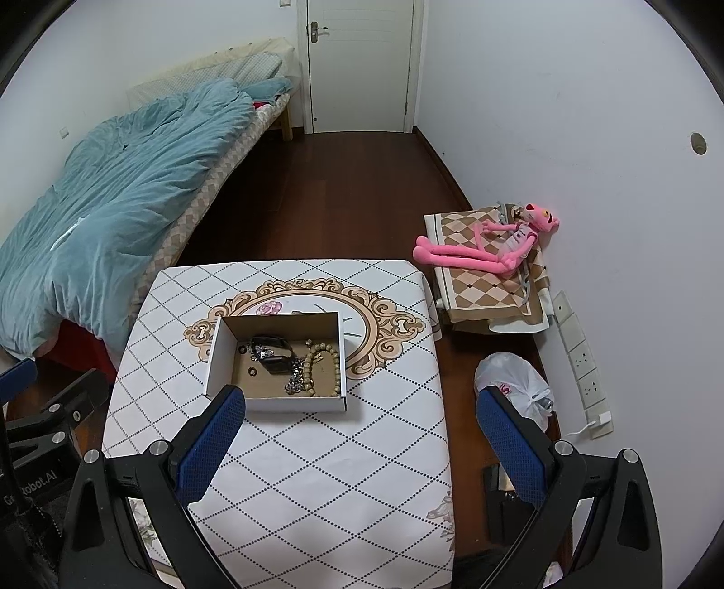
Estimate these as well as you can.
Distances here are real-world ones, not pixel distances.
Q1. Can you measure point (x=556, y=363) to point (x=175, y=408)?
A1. 97.2 cm

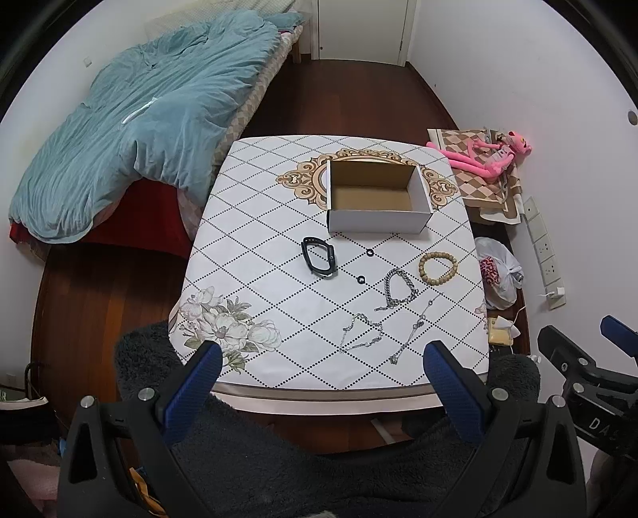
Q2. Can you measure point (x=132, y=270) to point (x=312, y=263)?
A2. 96.2 cm

